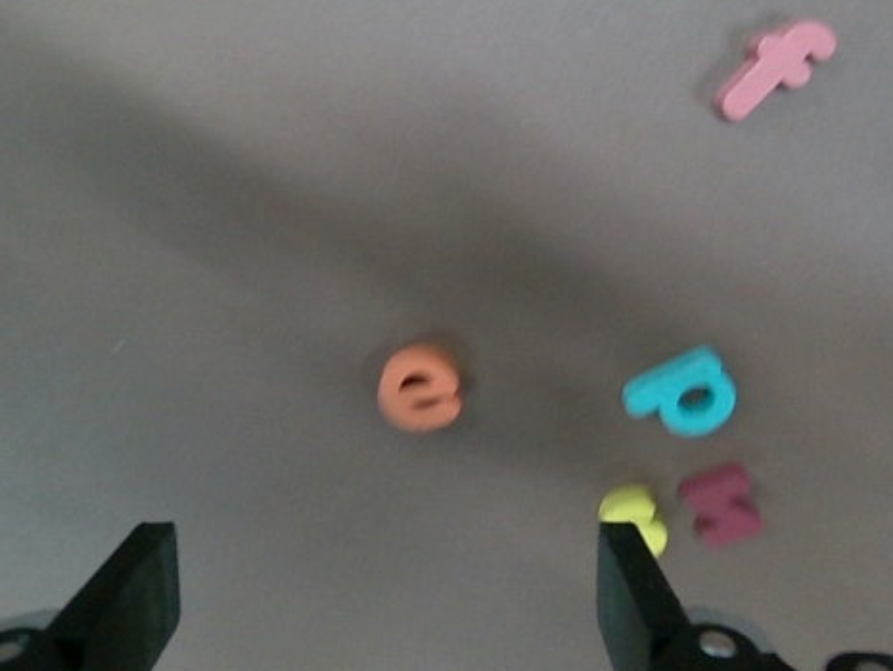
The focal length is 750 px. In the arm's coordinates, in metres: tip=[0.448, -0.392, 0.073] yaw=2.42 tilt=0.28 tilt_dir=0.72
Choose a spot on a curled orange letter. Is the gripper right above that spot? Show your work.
Curled orange letter: at (418, 386)
Going straight down, the gripper lands at: (409, 375)
Gap right in the image ≈ 0.003 m
Gap up in the image ≈ -0.004 m
Image right, in the arm's axes = (cos(yaw), sin(yaw)) = (cos(2.42), sin(2.42)) = (-0.751, 0.661)
Image up, in the arm's axes = (-sin(yaw), cos(yaw)) = (-0.661, -0.751)
Move = gap right * image right + gap up * image up = 0.003 * (-0.751, 0.661) + (-0.004) * (-0.661, -0.751) = (0.000, 0.005) m
New position = tip + move = (0.448, -0.392) + (0.000, 0.005) = (0.448, -0.387) m
Distance to move = sqrt(0.000^2 + 0.005^2) = 0.005 m
Lined up (within 0.02 m)? 0.005 < 0.02, so yes
